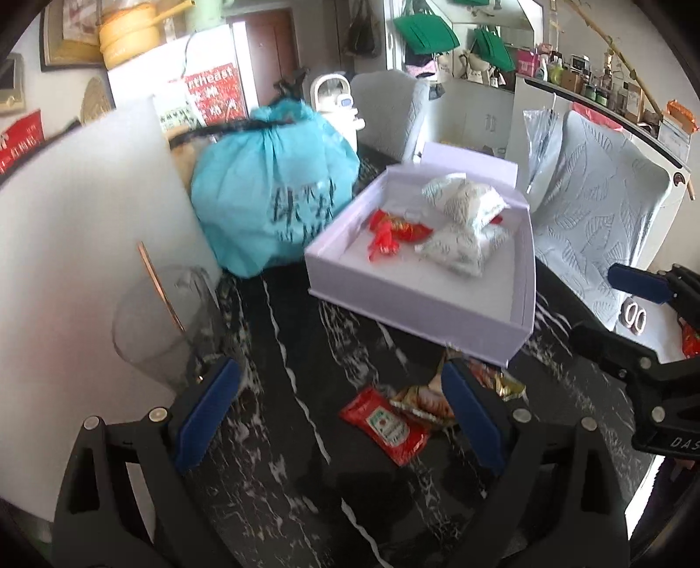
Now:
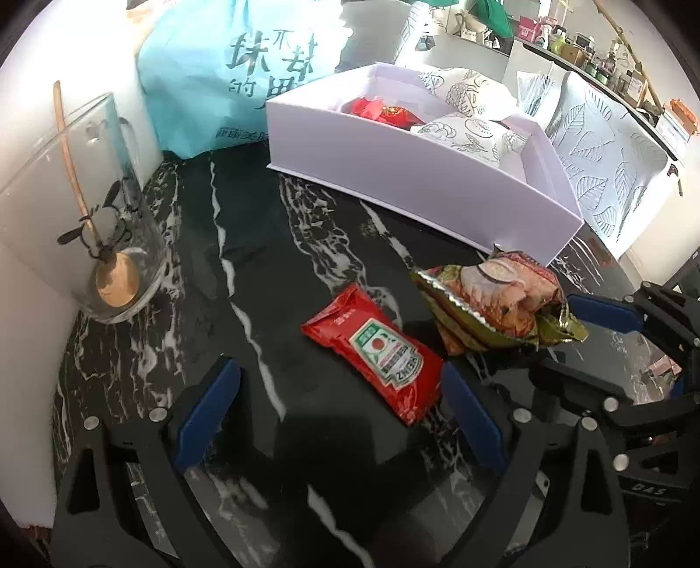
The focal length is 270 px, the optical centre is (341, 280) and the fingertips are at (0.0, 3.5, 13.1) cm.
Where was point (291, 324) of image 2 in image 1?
[332, 410]
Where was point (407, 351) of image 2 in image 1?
[399, 426]
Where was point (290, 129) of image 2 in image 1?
[323, 275]
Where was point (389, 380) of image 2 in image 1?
[389, 442]
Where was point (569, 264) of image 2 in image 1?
[541, 343]
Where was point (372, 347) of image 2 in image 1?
[379, 424]
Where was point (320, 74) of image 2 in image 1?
[341, 203]
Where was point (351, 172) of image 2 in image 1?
[368, 304]
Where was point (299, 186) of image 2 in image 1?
[332, 309]
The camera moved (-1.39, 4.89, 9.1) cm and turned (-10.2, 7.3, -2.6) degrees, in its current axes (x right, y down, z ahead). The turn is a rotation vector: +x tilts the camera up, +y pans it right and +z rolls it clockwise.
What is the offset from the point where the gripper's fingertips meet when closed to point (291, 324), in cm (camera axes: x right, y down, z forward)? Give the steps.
Match in image 1: (332, 410)
Lens distortion: too large to triangulate
Depth by eye ≈ 13.1 cm
Right of the camera = (x − centre x) × depth ÷ focal length = (291 − 341) × 13.1 ÷ 270 = -2.4 cm
Down from the camera = (y − centre y) × depth ÷ focal length = (324 − 280) × 13.1 ÷ 270 = 2.1 cm
From the fingertips = (right, down, depth) − fingertips = (-2.4, 2.1, 13.1) − (0.0, 3.5, 13.1) = (-2.4, -1.4, 0.0) cm
Is that point where the fingertips would close? maybe
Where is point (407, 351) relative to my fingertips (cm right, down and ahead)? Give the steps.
Match in image 1: (399, 426)
Lens distortion: too large to triangulate
Depth by eye ≈ 11.9 cm
Right of the camera ≈ 3.1 cm
Down from the camera ≈ 3.3 cm
From the fingertips = (right, down, depth) − fingertips = (3.1, 3.3, 11.9) − (0.0, 3.5, 13.1) = (3.1, -0.2, -1.2) cm
Is that point where the fingertips would close? maybe
